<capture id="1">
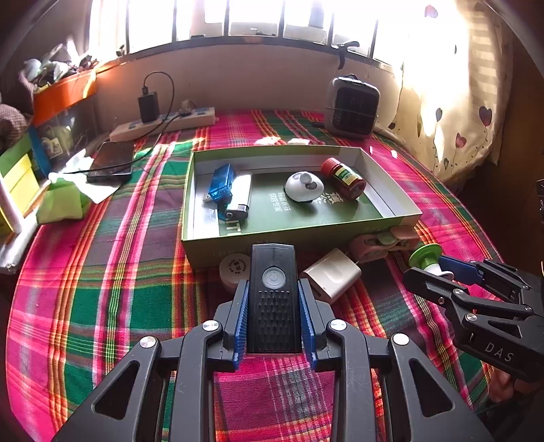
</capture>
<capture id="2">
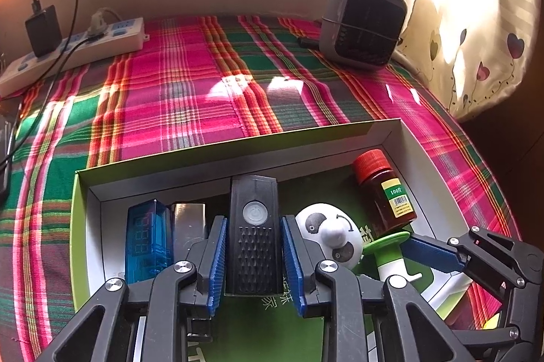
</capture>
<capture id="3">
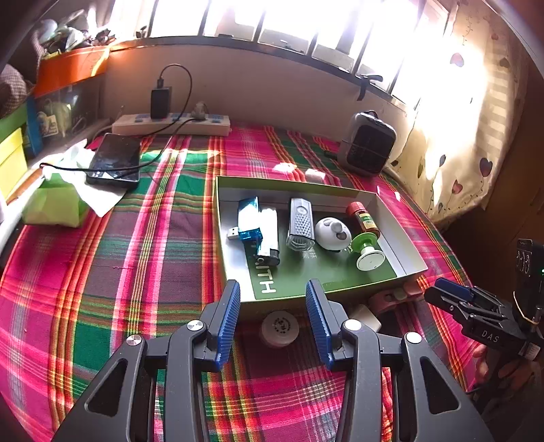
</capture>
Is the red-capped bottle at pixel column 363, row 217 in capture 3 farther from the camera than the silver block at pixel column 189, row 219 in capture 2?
yep

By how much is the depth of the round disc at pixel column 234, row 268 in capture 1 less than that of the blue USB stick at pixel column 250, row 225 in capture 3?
4.9 centimeters

